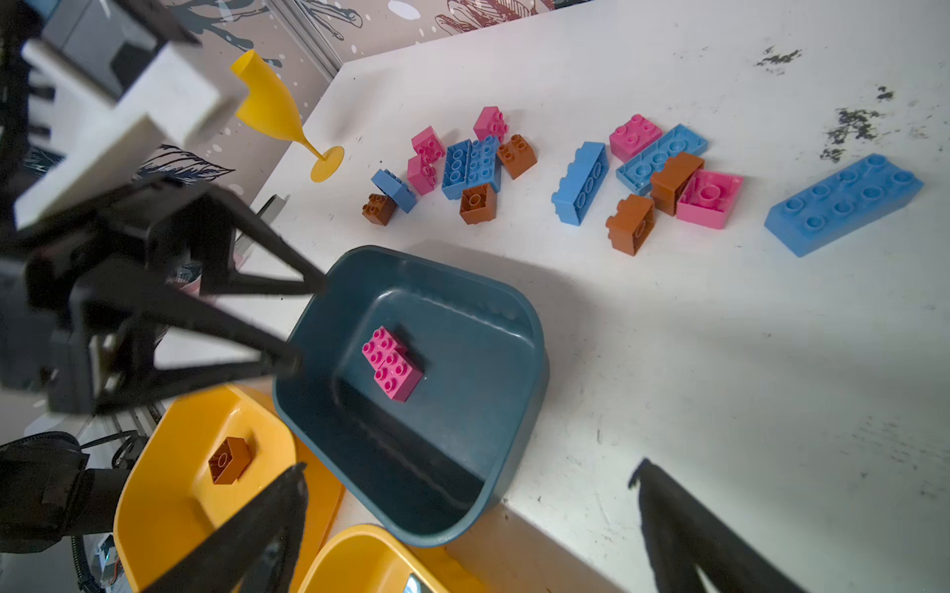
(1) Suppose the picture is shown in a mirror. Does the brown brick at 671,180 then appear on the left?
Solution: yes
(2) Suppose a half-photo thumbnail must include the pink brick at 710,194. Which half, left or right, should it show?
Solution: right
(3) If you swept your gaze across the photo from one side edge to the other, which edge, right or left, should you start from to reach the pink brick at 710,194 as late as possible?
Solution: left
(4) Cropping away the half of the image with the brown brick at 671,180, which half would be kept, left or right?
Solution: left
